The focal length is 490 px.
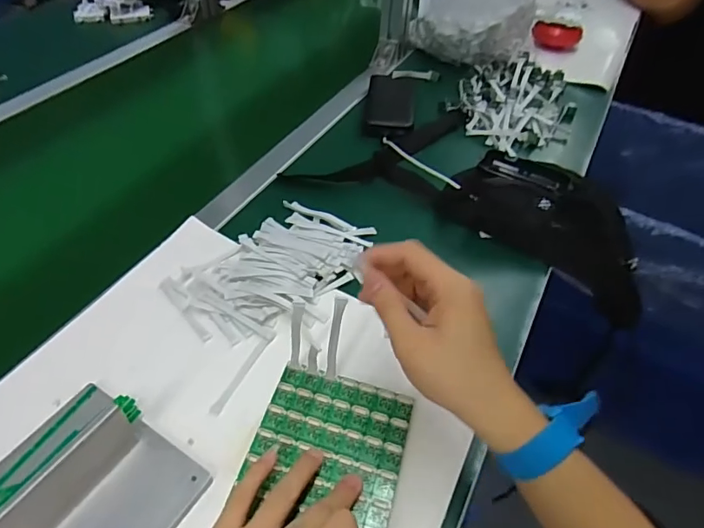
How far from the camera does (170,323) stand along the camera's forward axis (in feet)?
1.540

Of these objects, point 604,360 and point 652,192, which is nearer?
point 604,360

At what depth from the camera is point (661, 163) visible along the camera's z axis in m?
1.297

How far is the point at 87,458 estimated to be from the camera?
0.330 meters

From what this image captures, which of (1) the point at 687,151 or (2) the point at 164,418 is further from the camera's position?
(1) the point at 687,151

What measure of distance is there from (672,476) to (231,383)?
103.8cm

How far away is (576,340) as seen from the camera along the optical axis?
0.681m

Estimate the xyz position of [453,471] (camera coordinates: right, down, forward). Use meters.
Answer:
(0.079, 0.163, 0.397)

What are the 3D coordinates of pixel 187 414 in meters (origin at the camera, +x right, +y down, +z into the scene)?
(-0.139, 0.127, 0.407)

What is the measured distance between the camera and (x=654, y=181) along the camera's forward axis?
1.320m

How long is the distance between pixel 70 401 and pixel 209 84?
919mm

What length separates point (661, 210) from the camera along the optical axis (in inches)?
52.69

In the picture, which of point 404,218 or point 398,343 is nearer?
point 398,343

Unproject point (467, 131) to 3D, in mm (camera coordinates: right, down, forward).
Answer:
(173, -201, 767)

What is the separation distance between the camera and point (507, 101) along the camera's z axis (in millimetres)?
775

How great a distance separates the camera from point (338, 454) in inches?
14.86

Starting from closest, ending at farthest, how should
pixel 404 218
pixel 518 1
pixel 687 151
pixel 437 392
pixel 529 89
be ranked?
pixel 437 392 → pixel 404 218 → pixel 529 89 → pixel 518 1 → pixel 687 151

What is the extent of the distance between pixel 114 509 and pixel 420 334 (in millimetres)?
251

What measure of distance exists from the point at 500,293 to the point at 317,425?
288 mm

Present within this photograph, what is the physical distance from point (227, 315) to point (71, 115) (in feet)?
1.915

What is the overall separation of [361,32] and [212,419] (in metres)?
1.482

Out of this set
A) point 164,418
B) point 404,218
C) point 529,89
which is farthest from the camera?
point 529,89

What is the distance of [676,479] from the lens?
106.0cm
